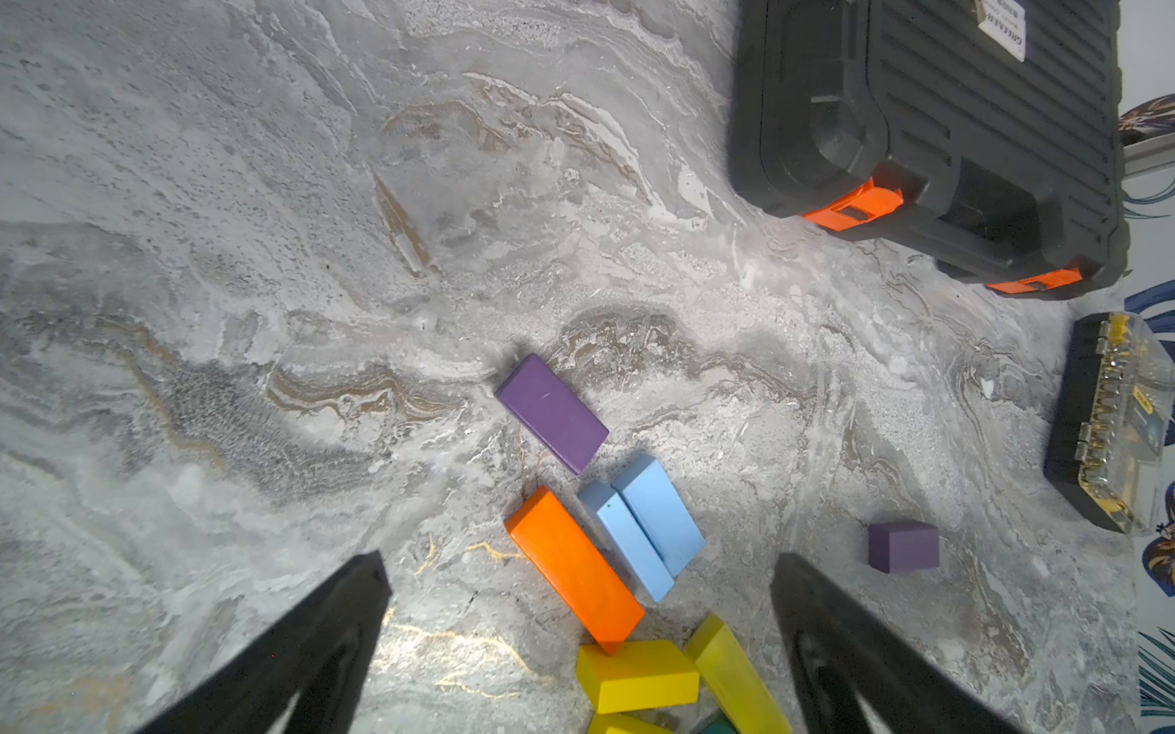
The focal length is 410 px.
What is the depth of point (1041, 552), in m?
0.40
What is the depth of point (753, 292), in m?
0.29
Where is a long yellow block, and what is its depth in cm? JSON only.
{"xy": [748, 704], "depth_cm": 25.0}
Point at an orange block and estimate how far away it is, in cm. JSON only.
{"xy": [544, 531], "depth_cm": 21.1}
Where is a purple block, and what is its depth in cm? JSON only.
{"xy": [536, 396], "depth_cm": 21.3}
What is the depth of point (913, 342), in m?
0.35
